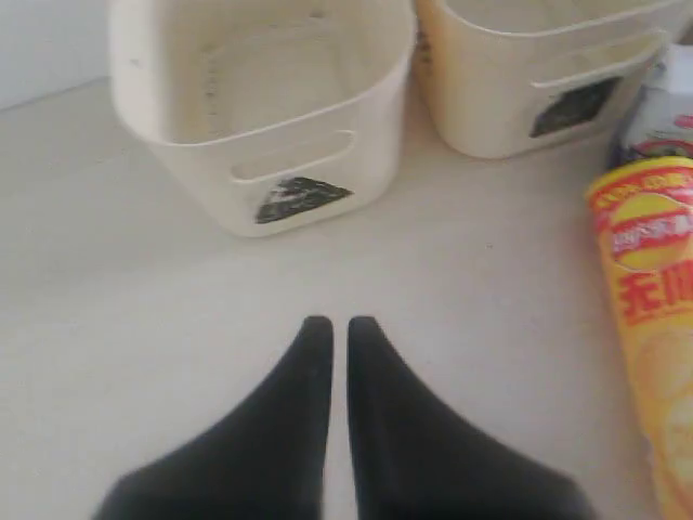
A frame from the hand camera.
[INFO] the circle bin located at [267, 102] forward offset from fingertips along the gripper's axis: 409 millimetres.
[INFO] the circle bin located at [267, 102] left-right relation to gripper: Left.
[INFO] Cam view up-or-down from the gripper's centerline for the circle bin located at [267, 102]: Up.
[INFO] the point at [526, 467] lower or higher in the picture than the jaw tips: Lower.
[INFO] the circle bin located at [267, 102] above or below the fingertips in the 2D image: Above.
